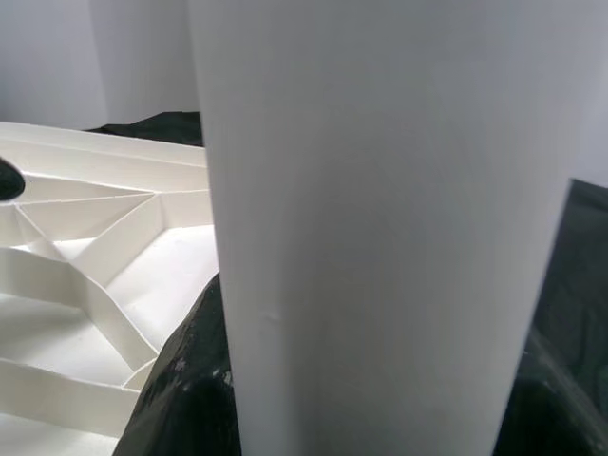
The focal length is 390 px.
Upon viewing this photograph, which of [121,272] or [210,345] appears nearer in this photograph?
[210,345]

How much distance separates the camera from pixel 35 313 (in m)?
0.258

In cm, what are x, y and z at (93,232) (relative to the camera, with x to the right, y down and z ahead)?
(-18.6, 0.8, 33.9)

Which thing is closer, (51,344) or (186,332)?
(186,332)

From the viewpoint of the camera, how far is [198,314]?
68mm

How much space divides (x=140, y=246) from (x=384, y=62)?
1.096 feet

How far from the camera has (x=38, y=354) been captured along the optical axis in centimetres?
22.7

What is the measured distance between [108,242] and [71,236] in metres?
0.046

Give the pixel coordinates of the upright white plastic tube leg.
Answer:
(380,218)

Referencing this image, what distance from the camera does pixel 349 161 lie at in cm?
4.7

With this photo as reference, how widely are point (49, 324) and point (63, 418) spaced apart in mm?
86

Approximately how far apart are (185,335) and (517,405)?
0.177 ft

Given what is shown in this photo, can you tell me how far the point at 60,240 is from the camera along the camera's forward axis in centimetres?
33.0

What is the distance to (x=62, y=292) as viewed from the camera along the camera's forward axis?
269mm

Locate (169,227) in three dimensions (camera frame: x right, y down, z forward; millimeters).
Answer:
(-130, 5, 371)

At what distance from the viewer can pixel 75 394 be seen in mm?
193

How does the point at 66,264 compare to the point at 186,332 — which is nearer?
the point at 186,332

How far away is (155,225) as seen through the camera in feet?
1.176
